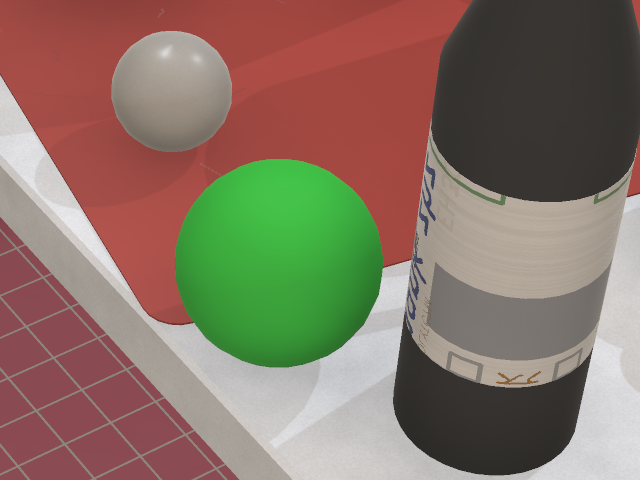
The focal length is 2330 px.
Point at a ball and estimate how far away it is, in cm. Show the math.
Position in the image: (278, 263)
Opposite edges: (186, 216), (371, 309)
Size in the image = √((371 − 186)² + (309 − 216)²) = 207 px
Physical size ≈ 6.5 cm
Distance = focal length × physical size / size in the image = 2330 × 6.5 / 207 = 73.2 cm
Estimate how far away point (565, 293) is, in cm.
68.1
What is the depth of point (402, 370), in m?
0.732
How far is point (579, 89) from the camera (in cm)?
63.3
